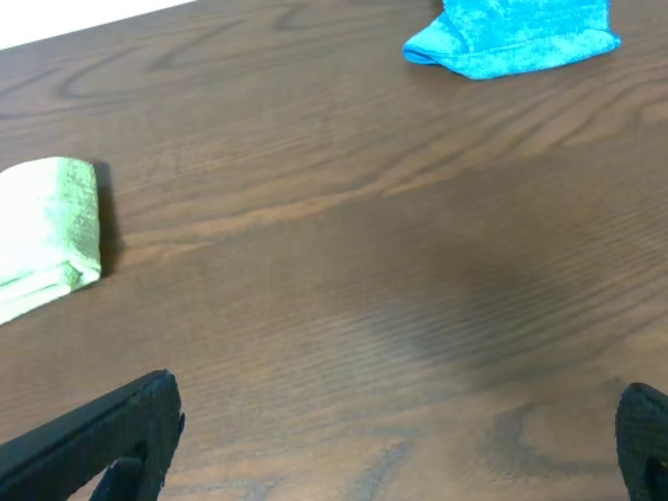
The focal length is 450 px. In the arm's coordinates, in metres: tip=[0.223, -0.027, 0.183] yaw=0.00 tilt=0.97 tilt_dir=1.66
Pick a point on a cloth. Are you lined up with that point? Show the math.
Cloth: pixel (28, 234)
Going straight down, the gripper lands at: (440, 478)
Error right in the picture ≈ -0.283 m
Error up in the picture ≈ 0.151 m
Picture right, in the arm's axes = (cos(yaw), sin(yaw)) = (cos(0.00), sin(0.00)) = (1.000, 0.000)
Picture up, in the arm's axes = (-sin(yaw), cos(yaw)) = (0.000, 1.000)
Move = error right × picture right + error up × picture up = -0.283 × (1.000, 0.000) + 0.151 × (0.000, 1.000) = (-0.283, 0.151) m
Goal = tip + move = (0.223, -0.027) + (-0.283, 0.151) = (-0.060, 0.124) m
Length of the move = √((-0.283)² + 0.151²) = 0.321 m
Lined up (within 0.02 m)? 0.321 ≥ 0.02, so no
